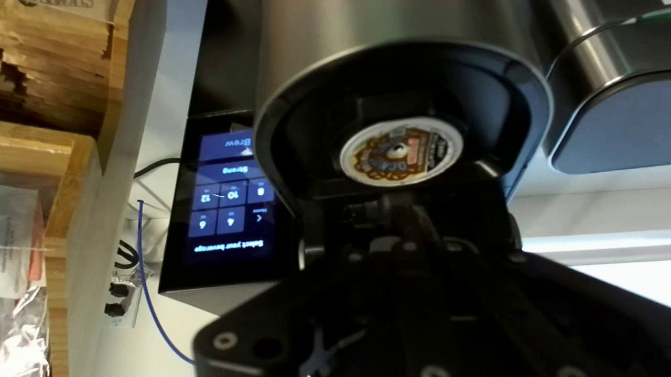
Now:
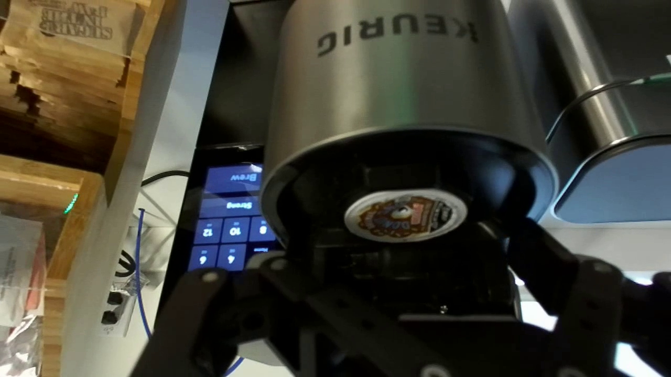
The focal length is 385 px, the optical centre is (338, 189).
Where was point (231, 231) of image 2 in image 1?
[229, 195]
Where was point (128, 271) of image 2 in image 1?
[131, 263]
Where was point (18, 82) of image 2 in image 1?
[2, 60]
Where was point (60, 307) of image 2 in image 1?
[61, 267]
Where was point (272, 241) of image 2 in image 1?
[271, 201]
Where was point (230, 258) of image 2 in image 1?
[230, 221]
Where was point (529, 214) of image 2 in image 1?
[526, 144]
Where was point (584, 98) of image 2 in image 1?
[576, 43]
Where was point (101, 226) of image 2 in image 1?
[97, 194]
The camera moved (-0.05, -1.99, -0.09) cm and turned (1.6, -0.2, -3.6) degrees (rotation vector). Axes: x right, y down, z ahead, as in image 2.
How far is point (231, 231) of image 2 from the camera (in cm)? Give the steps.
Same point in image 1: (229, 195)
Lens distortion: small
Corrected for the turn = (229, 195) rotated by (-1.6, 0.2, 3.6) degrees = (230, 199)
Parallax in y = 199 - 231 = -32 px
Pixels from centre = 199 - 189 = 10 px
Depth = (focal length × move down - pixels from centre × move ahead) / parallax = (385 × (-1.99) - 10 × (-0.09)) / (-32) = (-766.15 - (-0.9)) / (-32) = -765.25 / (-32) = 23.9 cm
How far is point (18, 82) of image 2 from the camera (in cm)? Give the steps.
Same point in image 1: (2, 60)
Lens distortion: small
Corrected for the turn = (2, 60) rotated by (-1.6, 0.2, 3.6) degrees = (16, 52)
Parallax in y = 52 - 82 = -30 px
Pixels from centre = 52 - 189 = -137 px
Depth = (focal length × move down - pixels from centre × move ahead) / parallax = (385 × (-1.99) - (-137) × (-0.09)) / (-30) = (-766.15 - 12.33) / (-30) = -778.48 / (-30) = 25.9 cm
